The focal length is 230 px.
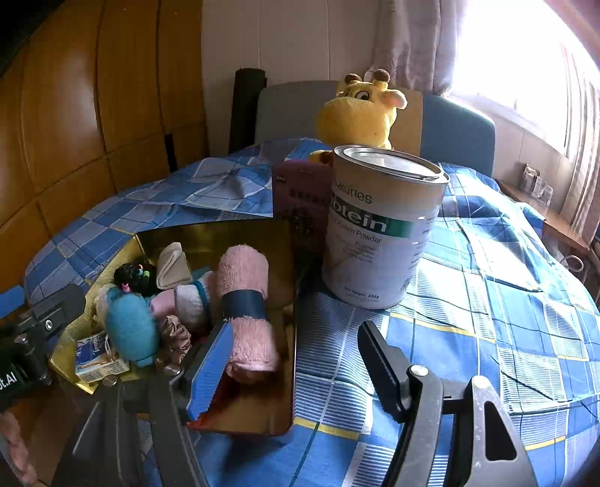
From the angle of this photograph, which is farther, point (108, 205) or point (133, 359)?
point (108, 205)

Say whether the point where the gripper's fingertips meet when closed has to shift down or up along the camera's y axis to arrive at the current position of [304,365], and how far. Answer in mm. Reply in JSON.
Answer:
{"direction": "down", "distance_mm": 63}

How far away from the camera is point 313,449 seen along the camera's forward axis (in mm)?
141

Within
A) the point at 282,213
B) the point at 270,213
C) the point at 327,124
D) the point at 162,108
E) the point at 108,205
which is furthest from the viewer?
the point at 162,108

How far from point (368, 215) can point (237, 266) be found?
0.13m

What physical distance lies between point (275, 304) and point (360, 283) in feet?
0.32

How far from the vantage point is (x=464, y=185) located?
52.8 cm

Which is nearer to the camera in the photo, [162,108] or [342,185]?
[342,185]

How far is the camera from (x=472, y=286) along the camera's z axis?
0.29 metres

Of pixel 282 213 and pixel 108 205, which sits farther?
pixel 108 205

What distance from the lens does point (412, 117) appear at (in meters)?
0.72

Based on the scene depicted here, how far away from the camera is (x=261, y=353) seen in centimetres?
16.7

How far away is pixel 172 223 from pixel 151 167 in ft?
2.67

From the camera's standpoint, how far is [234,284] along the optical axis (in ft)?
0.66

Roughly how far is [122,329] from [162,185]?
68.1 cm

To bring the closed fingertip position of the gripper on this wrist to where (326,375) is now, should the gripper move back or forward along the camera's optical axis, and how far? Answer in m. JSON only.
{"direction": "forward", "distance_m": 0.063}

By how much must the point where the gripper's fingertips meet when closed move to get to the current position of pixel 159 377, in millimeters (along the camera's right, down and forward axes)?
(-50, 5, -64)

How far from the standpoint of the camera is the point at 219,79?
3.452ft

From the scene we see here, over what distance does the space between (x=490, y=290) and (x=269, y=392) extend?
1.211 ft

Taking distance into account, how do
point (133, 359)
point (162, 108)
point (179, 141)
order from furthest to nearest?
point (179, 141)
point (162, 108)
point (133, 359)

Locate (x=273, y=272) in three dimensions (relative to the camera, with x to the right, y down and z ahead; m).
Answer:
(-0.027, 0.013, 0.283)

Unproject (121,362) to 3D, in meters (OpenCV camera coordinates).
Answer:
(-0.185, 0.108, 0.176)

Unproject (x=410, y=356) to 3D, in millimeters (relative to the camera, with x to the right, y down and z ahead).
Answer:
(125, 102, 211)

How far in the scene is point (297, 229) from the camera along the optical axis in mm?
345

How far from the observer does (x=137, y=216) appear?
49.9 centimetres

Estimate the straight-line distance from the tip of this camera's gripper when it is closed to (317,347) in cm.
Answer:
10.4

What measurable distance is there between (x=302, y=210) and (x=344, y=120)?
0.459 feet
